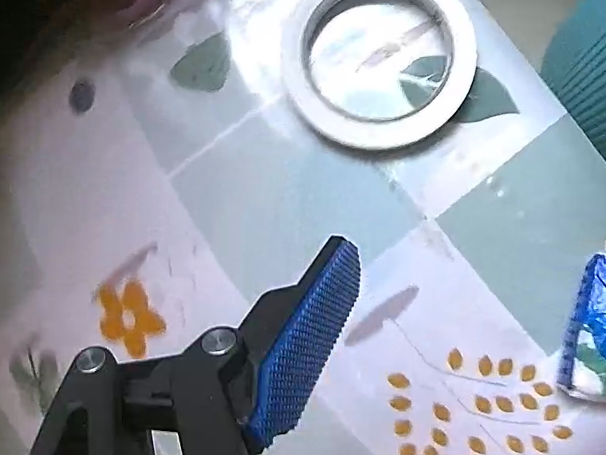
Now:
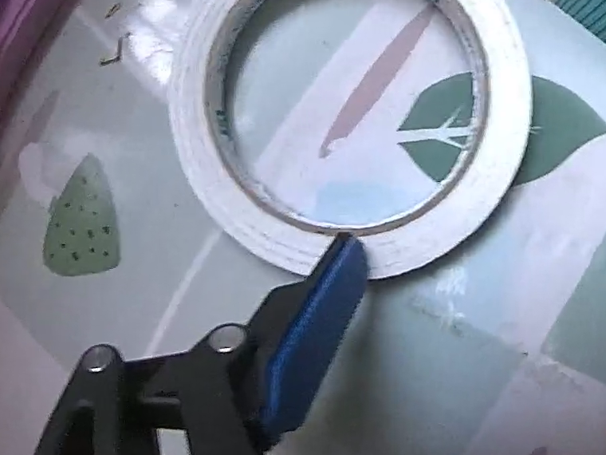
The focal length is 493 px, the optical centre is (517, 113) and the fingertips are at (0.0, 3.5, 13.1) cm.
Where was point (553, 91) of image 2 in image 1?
[491, 80]
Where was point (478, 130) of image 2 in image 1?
[441, 86]
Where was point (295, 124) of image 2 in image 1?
[346, 54]
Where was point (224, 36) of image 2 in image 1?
[324, 4]
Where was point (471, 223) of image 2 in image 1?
[420, 133]
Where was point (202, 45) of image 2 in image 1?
[312, 4]
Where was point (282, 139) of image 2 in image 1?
[336, 59]
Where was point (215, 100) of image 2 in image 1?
[309, 32]
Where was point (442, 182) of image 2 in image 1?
[413, 107]
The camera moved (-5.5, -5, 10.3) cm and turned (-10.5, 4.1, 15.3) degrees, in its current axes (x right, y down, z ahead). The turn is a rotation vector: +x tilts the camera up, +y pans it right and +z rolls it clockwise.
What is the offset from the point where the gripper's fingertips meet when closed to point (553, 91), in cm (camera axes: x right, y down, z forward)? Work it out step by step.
Match in image 1: (491, 80)
Lens distortion: small
With the camera's turn undone = (491, 80) rotated by (10.5, -4.1, -15.3) degrees = (434, 1)
Shift in x = 434 - 553 = -119 px
Pixels from centre = 434 - 517 = -83 px
Depth = (focal length * move right - pixels from centre * move ahead) / shift = (493 * (-5.5) - (-83) * 10.3) / (-119) = (-2711.5 - (-854.9)) / (-119) = -1856.6 / (-119) = 15.6 cm
Right of the camera = (x - centre x) * depth / focal length = (553 - 517) * 15.6 / 493 = 1.1 cm
Down from the camera = (y - centre y) * depth / focal length = (91 - 113) * 15.6 / 493 = -0.7 cm
From the fingertips = (right, down, depth) - fingertips = (1.1, -0.7, 15.6) - (0.0, 3.5, 13.1) = (1.1, -4.2, 2.5) cm
Would closing now pinch that exact spot? no
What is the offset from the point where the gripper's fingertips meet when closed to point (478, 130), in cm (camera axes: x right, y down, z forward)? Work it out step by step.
Match in image 1: (441, 86)
Lens distortion: small
With the camera's turn undone = (441, 86) rotated by (10.5, -4.1, -15.3) degrees = (386, 20)
Shift in y = 20 - 130 = -110 px
Pixels from centre = 20 - 113 = -93 px
Depth = (focal length * move down - pixels from centre * move ahead) / shift = (493 * (-5) - (-93) * 10.3) / (-110) = (-2465 - (-957.9)) / (-110) = -1507.1 / (-110) = 13.7 cm
Right of the camera = (x - centre x) * depth / focal length = (478 - 517) * 13.7 / 493 = -1.1 cm
Down from the camera = (y - centre y) * depth / focal length = (130 - 113) * 13.7 / 493 = 0.5 cm
From the fingertips = (right, down, depth) - fingertips = (-1.1, 0.5, 13.7) - (0.0, 3.5, 13.1) = (-1.1, -3.0, 0.6) cm
Would closing now pinch that exact spot? no
